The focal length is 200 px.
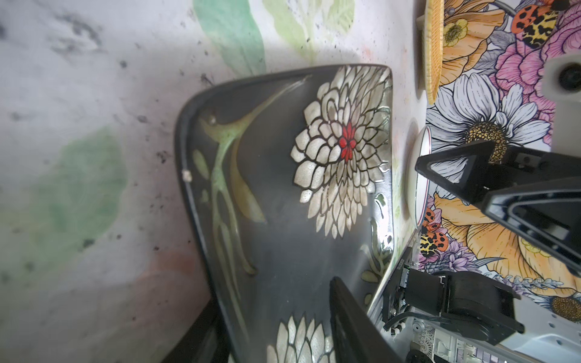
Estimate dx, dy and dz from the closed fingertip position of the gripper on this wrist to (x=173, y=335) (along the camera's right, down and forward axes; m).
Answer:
(-0.042, 0.007, -0.015)

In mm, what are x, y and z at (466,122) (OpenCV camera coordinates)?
(497, -133, 554)

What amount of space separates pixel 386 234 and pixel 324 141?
153mm

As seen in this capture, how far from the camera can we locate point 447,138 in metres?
0.583

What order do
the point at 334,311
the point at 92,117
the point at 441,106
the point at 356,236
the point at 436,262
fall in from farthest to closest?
1. the point at 436,262
2. the point at 441,106
3. the point at 356,236
4. the point at 334,311
5. the point at 92,117

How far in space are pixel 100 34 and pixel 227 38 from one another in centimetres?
4.4

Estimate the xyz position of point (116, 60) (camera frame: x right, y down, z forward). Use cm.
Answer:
(-4.9, -3.1, 6.0)

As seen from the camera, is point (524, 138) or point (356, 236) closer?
point (356, 236)

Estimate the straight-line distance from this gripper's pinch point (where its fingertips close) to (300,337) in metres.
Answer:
0.059

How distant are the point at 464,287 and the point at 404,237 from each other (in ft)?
0.387

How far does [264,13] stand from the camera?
0.101 meters

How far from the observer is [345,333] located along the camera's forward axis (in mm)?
75

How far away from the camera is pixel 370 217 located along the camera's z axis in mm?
196

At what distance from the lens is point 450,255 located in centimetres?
60.8

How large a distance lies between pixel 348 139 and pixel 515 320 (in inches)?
14.70

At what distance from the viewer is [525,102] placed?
483mm

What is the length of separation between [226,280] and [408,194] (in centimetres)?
40.3

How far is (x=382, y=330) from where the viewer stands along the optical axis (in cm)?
34.0

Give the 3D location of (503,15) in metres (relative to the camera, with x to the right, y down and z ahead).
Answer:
(0.531, -0.357, 0.491)

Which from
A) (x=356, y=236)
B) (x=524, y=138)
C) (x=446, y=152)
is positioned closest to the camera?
(x=356, y=236)

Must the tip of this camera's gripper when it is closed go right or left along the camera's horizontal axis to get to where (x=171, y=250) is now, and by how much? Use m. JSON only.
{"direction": "left", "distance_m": 0.041}

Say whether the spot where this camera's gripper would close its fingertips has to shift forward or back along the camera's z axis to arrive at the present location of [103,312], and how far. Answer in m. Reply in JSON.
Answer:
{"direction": "back", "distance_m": 0.032}

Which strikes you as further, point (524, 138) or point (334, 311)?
point (524, 138)

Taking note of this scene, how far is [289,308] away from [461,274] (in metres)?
0.369

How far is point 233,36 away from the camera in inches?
3.49

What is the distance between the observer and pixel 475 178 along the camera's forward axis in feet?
0.727

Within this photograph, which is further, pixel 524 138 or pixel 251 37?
pixel 524 138
